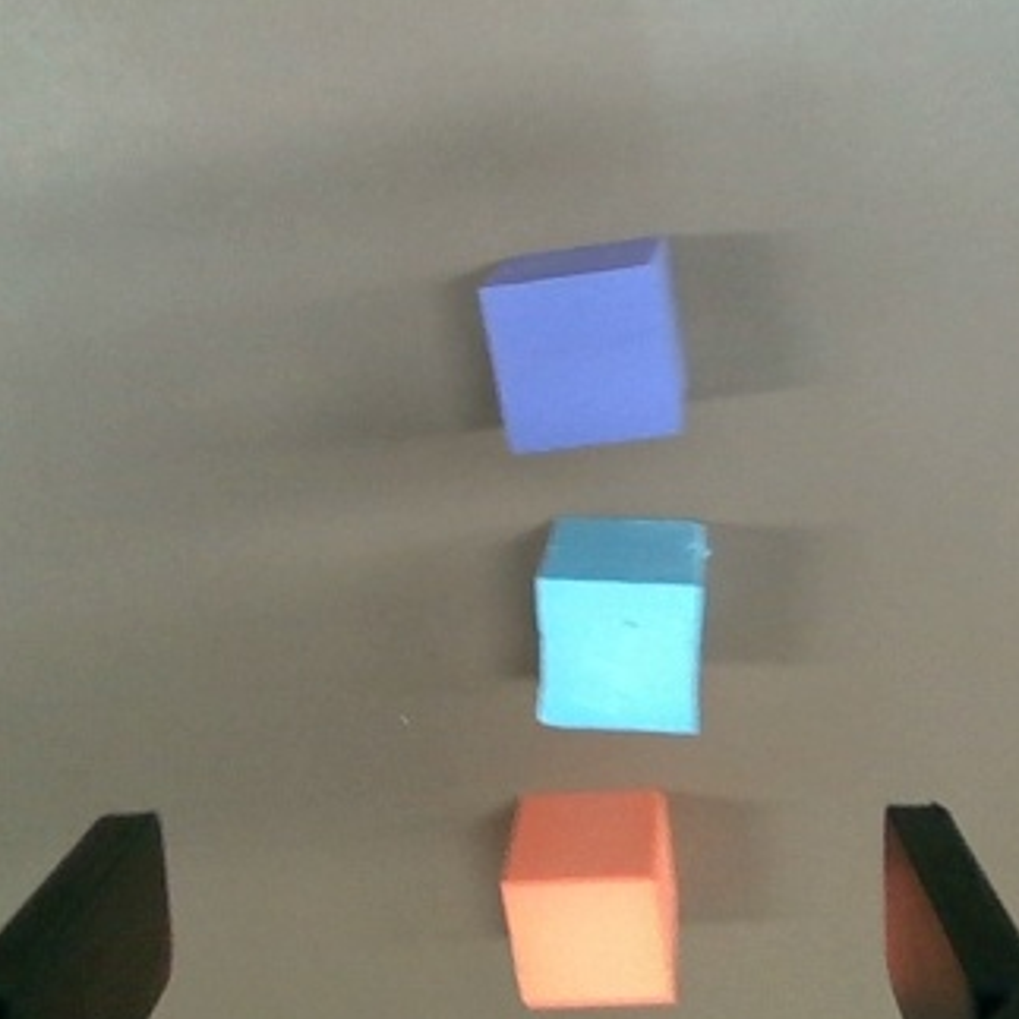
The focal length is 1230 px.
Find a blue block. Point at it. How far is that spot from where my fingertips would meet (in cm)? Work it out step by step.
Where the fingertips would meet: pixel (526, 828), depth ≈ 16.4 cm
Blue block: pixel (616, 582), depth ≈ 44.5 cm
Ahead = object depth - fingertip depth = 44.5 - 16.4 = 28.1 cm
Right of the fingertips ≈ 1.4 cm
Down from the fingertips ≈ 1.3 cm
Distance = sqrt(ahead^2 + right^2 + down^2) = sqrt(28.1^2 + 1.4^2 + 1.3^2) = 28.2 cm
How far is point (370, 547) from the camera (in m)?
0.513
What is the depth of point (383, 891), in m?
0.565
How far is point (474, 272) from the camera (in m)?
0.472
